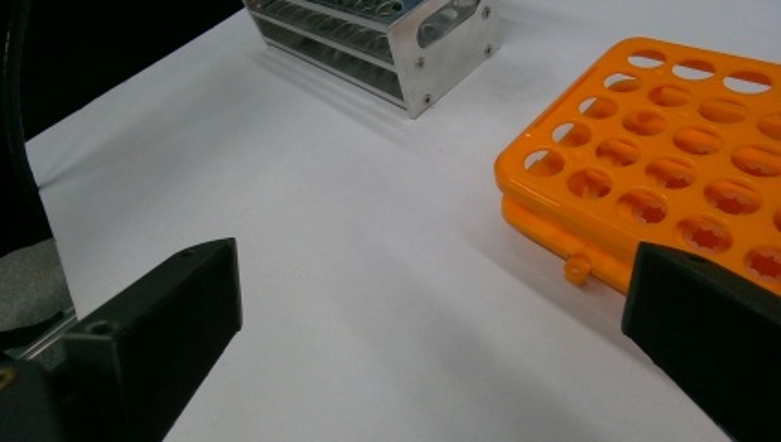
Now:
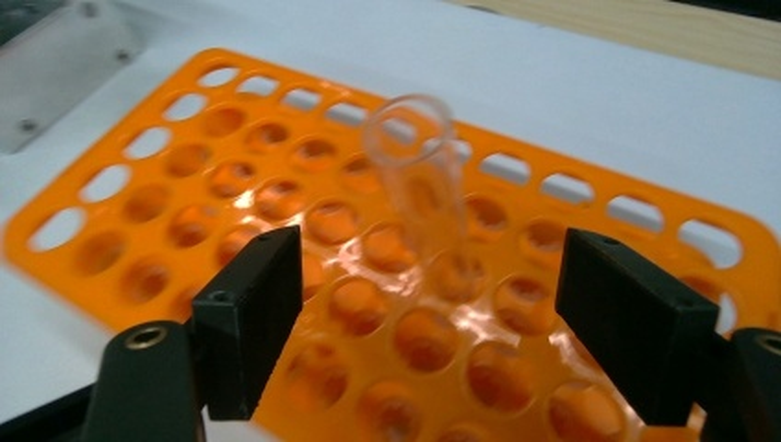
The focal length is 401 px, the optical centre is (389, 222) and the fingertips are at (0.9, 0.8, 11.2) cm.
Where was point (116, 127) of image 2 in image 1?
[566, 95]
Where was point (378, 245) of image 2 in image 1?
out of view
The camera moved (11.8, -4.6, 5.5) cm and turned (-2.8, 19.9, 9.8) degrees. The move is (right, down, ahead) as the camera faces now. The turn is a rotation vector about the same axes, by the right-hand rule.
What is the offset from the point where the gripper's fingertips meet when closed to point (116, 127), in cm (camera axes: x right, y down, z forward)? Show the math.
In image 1: (566, 95)
Lens distortion: small
With the camera's turn undone = (566, 95) rotated by (2.8, -19.9, -9.8) degrees = (395, 68)
Disparity in x = 395 - 116 = 279 px
Pixels from centre = 395 - 389 = 6 px
Depth = (focal length * move right - pixels from centre * move ahead) / disparity = (401 * 11.8 - 6 * 5.5) / 279 = (4731.8 - 33) / 279 = 4698.8 / 279 = 16.8 cm
Right of the camera = (x - centre x) * depth / focal length = (116 - 389) * 16.8 / 401 = -11.4 cm
Down from the camera = (y - centre y) * depth / focal length = (127 - 222) * 16.8 / 401 = -4.0 cm
Offset = (right, down, depth) - fingertips = (-11.4, -4.0, 16.8) - (0.9, 0.8, 11.2) = (-12.3, -4.8, 5.6) cm
If I closed now, would that point be between the fingertips? no
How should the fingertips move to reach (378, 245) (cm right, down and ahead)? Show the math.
In image 1: out of view, so can't triangulate
Depth: about 13.1 cm
Right of the camera = (x - centre x) * depth / focal length = (378 - 389) * 13.1 / 401 = -0.4 cm
Down from the camera = (y - centre y) * depth / focal length = (245 - 222) * 13.1 / 401 = 0.8 cm
Offset = (right, down, depth) - fingertips = (-0.4, 0.8, 13.1) - (0.9, 0.8, 11.2) = (-1.3, 0.0, 1.9) cm
If I closed now, would that point be between the fingertips? no
